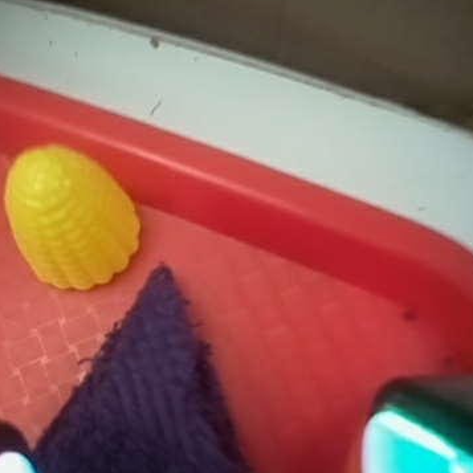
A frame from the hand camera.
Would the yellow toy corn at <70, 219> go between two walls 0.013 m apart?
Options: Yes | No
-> No
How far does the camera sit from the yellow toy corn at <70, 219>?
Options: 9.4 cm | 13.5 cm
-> 9.4 cm
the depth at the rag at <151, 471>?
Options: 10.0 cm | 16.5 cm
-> 10.0 cm
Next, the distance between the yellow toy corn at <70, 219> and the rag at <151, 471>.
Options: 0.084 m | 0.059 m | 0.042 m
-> 0.059 m
